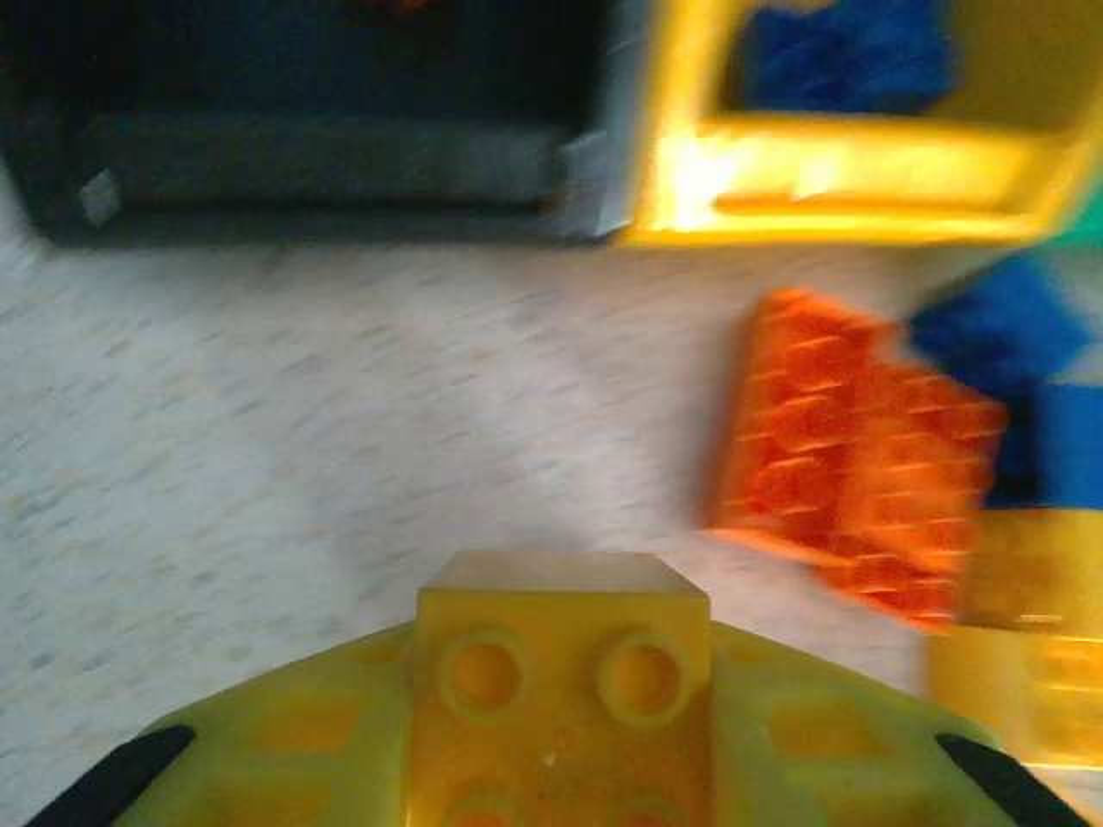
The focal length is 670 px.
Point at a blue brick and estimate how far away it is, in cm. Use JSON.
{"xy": [1005, 335], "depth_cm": 17.1}
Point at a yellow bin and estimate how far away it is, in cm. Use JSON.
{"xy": [986, 171], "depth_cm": 16.2}
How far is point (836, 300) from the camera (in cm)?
19.6
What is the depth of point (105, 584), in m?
0.146
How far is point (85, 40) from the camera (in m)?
0.134
